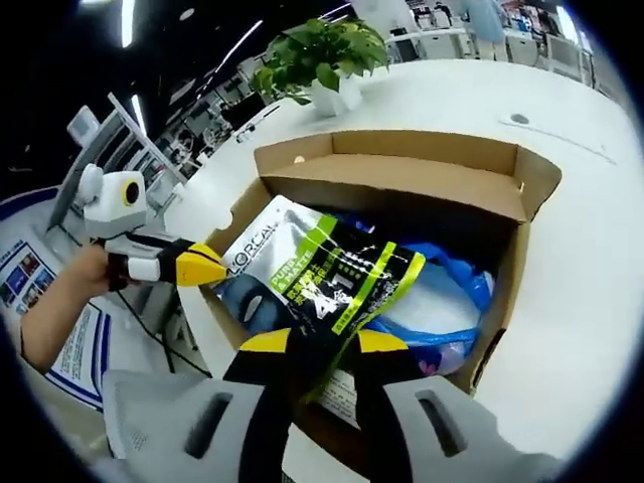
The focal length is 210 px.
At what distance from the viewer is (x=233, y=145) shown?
3.355ft

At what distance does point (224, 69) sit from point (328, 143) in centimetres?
665.7

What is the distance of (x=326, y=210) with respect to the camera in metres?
0.226

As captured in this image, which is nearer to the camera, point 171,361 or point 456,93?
point 456,93

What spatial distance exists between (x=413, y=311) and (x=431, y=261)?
0.040m

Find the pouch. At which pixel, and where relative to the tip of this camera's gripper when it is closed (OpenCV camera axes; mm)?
(322, 266), offset (-12, -35, 27)

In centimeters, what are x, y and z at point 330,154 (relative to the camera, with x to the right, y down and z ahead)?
(1.3, -14.6, 35.1)

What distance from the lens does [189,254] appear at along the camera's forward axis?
167mm

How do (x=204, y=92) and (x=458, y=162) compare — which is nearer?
(x=458, y=162)

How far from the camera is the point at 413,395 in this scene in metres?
0.051

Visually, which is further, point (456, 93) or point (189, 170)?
point (189, 170)

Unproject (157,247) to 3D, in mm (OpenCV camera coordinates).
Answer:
(-171, 9, 170)

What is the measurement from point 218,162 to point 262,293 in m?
1.043

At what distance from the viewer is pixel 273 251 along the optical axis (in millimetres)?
178

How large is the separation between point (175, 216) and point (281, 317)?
99.5cm

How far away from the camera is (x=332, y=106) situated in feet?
1.638

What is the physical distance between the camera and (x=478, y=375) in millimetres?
63

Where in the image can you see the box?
(403, 161)

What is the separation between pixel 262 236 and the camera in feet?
0.620
